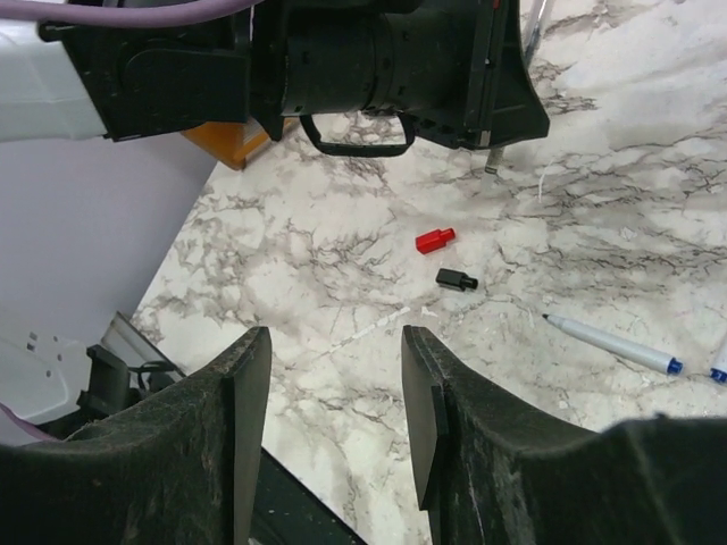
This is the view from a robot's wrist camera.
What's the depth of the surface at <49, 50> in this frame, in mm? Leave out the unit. 207
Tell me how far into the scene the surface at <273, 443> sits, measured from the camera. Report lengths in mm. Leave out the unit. 452
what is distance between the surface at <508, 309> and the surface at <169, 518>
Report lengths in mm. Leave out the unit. 325
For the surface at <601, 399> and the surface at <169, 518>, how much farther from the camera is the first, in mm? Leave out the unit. 234
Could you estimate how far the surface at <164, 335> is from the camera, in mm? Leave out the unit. 650
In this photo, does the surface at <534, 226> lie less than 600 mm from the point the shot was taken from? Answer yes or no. yes
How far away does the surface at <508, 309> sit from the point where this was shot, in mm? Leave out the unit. 363
